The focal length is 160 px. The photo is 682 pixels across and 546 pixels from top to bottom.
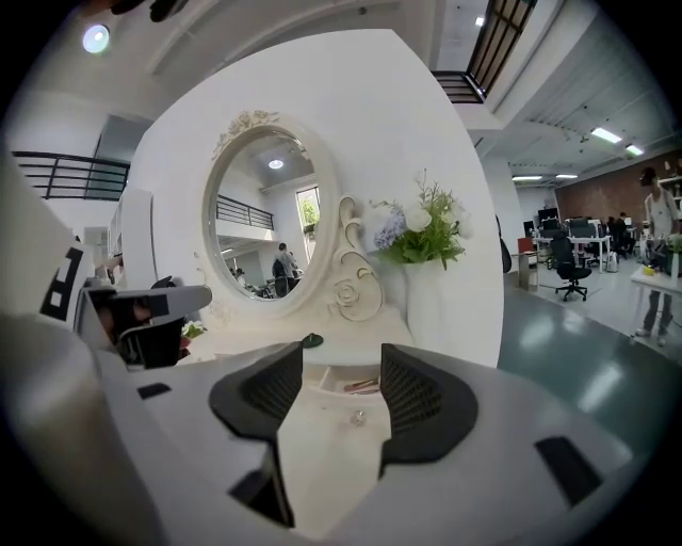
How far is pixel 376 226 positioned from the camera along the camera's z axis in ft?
1.21

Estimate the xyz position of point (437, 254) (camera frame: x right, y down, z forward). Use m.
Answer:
(0.185, -0.026, 0.279)

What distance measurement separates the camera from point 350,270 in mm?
388

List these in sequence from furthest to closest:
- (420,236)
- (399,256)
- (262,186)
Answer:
(262,186), (399,256), (420,236)

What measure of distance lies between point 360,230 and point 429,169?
0.811ft

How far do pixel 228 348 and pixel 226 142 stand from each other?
0.68 metres

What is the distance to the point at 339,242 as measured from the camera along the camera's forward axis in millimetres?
384

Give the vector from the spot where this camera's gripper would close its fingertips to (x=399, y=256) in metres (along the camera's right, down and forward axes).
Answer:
(0.126, -0.076, 0.209)

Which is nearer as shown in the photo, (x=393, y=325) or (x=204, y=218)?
(x=393, y=325)

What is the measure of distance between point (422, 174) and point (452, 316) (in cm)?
36.9

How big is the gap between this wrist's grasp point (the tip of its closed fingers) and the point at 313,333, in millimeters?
307

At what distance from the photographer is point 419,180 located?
1.153 feet

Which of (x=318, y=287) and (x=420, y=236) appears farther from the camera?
(x=318, y=287)

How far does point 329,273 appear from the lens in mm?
397

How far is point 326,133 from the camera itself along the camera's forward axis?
0.38 m

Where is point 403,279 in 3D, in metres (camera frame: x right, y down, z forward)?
(0.151, 0.029, 0.372)

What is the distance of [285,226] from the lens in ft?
1.48

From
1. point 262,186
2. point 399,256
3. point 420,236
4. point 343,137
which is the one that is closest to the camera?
point 420,236

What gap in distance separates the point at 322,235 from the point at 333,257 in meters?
0.06

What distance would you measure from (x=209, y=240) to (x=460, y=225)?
74.0 cm

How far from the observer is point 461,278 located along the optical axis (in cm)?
35.3

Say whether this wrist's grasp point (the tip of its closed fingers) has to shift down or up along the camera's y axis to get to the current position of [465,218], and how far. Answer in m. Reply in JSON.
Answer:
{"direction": "up", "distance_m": 0.141}

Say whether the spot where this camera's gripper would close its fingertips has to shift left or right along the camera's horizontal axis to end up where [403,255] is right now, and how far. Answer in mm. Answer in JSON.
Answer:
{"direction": "right", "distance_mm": 132}

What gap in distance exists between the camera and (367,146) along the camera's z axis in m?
0.36

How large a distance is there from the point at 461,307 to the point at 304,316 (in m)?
0.43

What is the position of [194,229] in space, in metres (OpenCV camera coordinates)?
(-0.554, -0.144, 0.477)

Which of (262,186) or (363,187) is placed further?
(262,186)
